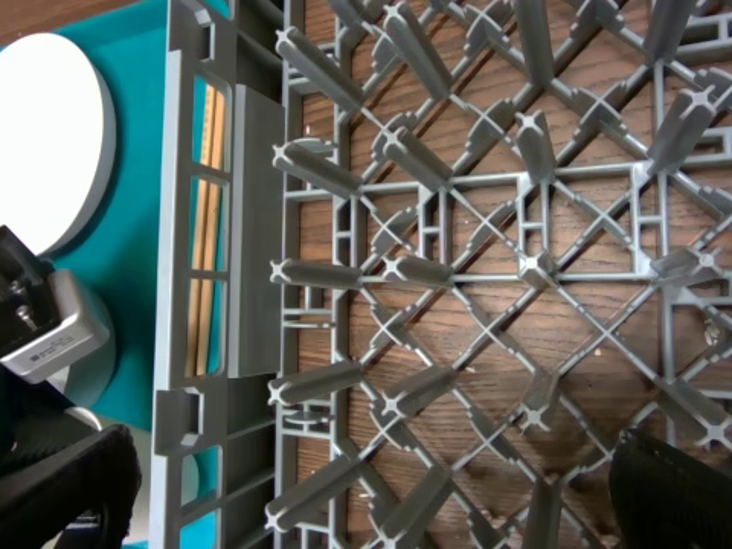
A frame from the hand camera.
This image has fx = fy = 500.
Guess how far the surface at (715, 301) is from the lens. Round it. Answer: That's 22 centimeters.
Is it the surface at (38, 429) or the surface at (264, 110) that's farther from the camera? Answer: My answer is the surface at (264, 110).
Could you estimate how far the surface at (600, 279) is from the camera? Round it. Answer: Close to 24 centimeters.
Between the surface at (717, 202) and the surface at (78, 316), what's the distance? Round it. Answer: The distance is about 29 centimeters.
